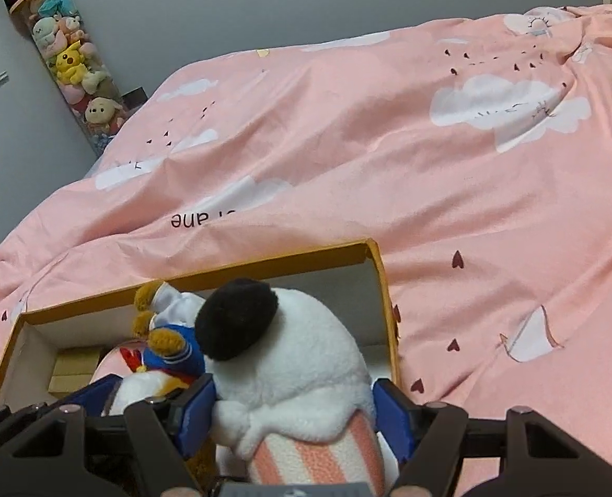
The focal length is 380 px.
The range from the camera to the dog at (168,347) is 16cm.
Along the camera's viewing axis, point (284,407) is 11cm out.
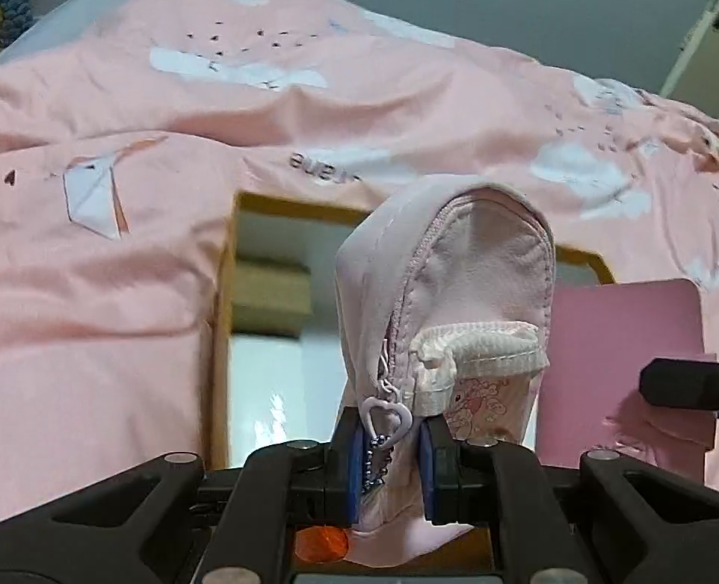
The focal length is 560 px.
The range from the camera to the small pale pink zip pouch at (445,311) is 14cm.
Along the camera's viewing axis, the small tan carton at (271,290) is 38cm out.
